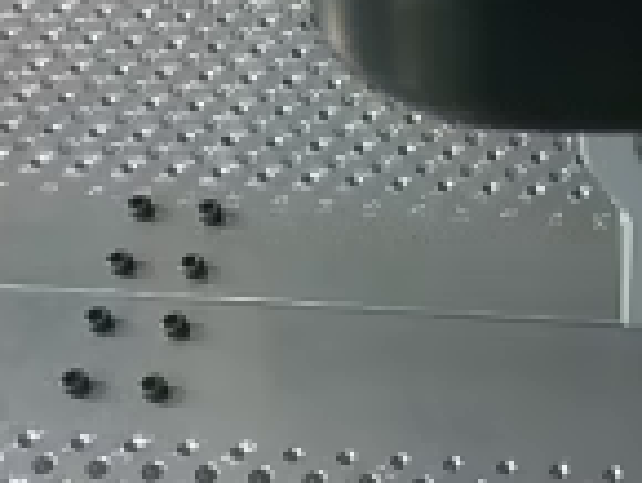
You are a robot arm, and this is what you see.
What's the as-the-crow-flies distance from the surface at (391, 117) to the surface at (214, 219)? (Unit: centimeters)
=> 9.6 centimeters
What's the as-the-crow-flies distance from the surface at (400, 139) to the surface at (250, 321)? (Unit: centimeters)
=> 11.5 centimeters
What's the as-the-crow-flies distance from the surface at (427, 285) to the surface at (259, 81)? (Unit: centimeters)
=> 14.9 centimeters
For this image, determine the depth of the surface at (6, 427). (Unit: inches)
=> 21.2 inches
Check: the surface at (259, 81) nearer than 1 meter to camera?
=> Yes
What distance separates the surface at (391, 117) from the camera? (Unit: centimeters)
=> 62.5 centimeters
